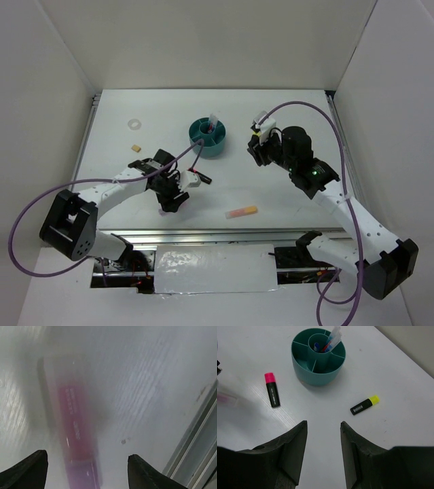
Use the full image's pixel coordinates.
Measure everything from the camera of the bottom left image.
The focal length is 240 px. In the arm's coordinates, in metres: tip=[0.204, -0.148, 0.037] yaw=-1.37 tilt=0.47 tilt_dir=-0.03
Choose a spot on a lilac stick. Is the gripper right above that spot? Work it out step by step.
Lilac stick: pixel (71, 423)
Going straight down, the gripper lands at: (83, 438)
Error right in the image ~ -0.009 m
Error up in the image ~ 0.012 m
Image right, in the arm's axes = (cos(yaw), sin(yaw)) = (cos(-1.37), sin(-1.37)) = (0.199, -0.980)
Image up, in the arm's axes = (-sin(yaw), cos(yaw)) = (0.980, 0.199)
Move = error right * image right + error up * image up = -0.009 * (0.199, -0.980) + 0.012 * (0.980, 0.199) = (0.010, 0.011) m
Target = tip + move = (0.204, -0.148) + (0.010, 0.011) = (0.214, -0.137) m
Distance to move = sqrt(0.010**2 + 0.011**2) = 0.015 m
Lined up (within 0.02 m)? 0.015 < 0.02, so yes
